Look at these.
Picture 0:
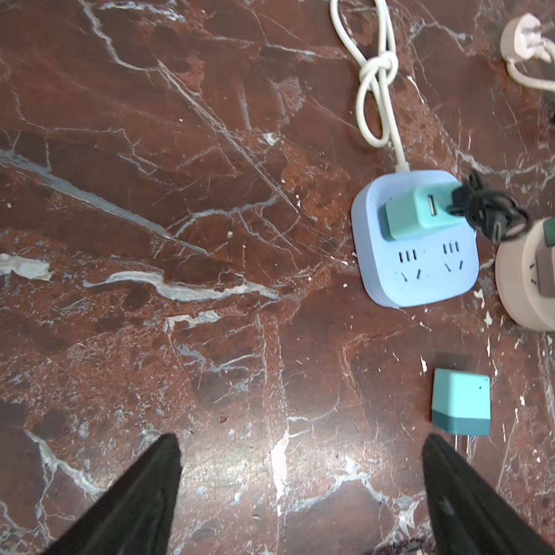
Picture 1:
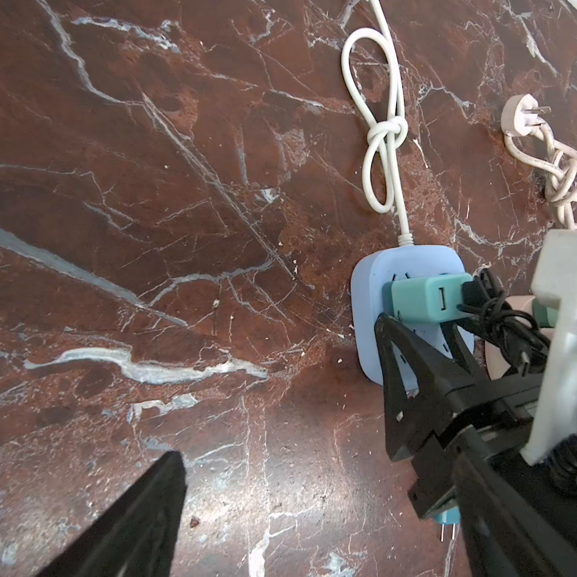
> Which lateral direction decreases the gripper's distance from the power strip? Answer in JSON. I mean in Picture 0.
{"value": "right"}
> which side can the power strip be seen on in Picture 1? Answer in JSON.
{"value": "right"}
